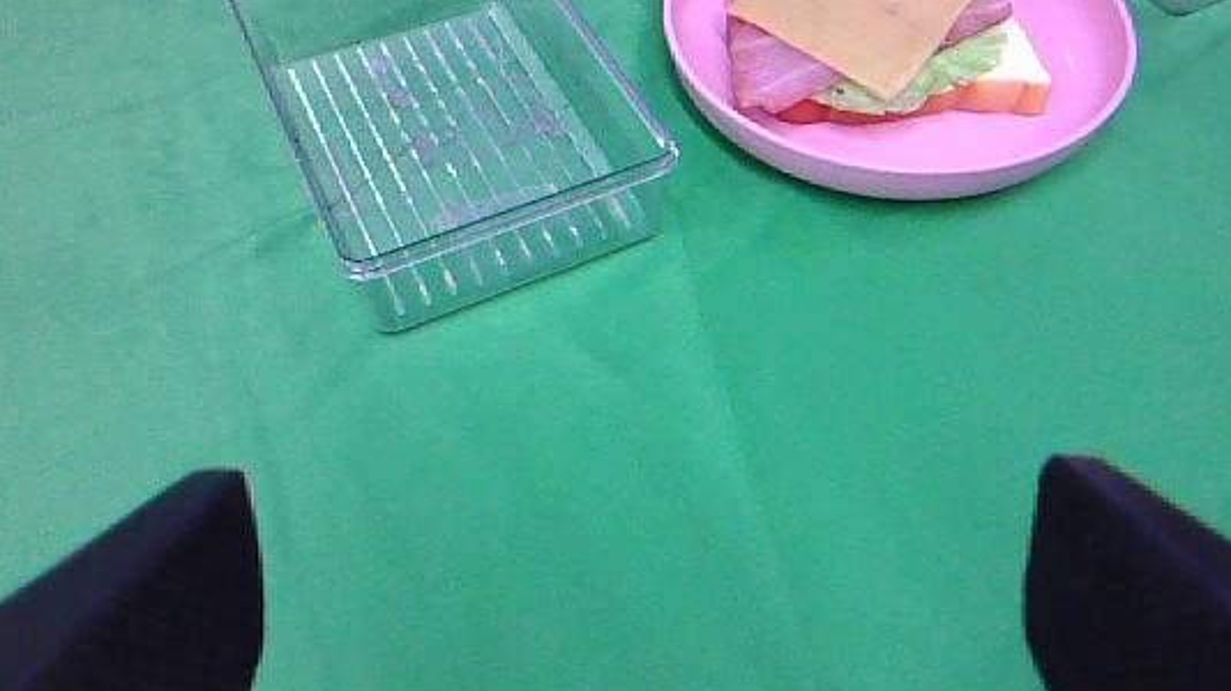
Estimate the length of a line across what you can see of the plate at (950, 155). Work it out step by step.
Actual span ~ 20.8 cm
Edges: (667, 39), (1135, 39)
Span in the image = 1135 - 667 = 468 px
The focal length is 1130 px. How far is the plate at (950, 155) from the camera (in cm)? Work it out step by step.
Distance from the camera = focal length * actual span / span in the image = 1130 * 20.8 / 468 = 50.2 cm
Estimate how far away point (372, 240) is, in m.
0.466
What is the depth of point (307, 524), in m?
0.388
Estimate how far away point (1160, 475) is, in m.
0.403
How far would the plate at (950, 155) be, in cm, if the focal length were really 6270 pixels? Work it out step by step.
Distance from the camera = focal length * actual span / span in the image = 6270 * 20.8 / 468 = 278.7 cm
